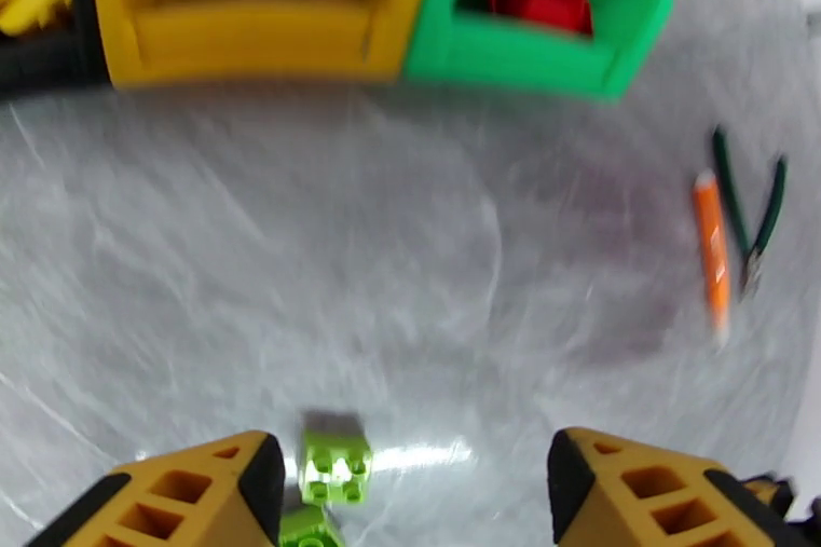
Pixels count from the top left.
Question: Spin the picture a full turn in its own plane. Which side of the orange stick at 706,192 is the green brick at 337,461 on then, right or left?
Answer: left

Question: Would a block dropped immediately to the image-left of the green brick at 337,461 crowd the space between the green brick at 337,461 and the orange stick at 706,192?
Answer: no

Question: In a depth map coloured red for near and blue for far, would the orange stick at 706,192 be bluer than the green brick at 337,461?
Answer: yes

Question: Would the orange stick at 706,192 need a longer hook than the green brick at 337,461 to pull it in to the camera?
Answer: yes

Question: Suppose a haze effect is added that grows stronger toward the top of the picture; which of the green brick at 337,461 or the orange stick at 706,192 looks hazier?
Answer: the orange stick

